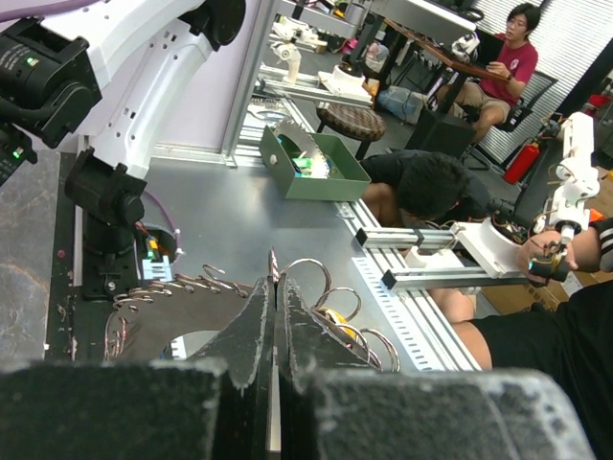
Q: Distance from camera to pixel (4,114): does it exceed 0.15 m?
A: Yep
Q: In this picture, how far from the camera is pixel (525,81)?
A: About 3.15 m
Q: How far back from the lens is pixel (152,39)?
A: About 0.49 m
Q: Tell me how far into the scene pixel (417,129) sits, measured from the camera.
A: About 3.47 m
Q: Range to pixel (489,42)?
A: About 3.11 m
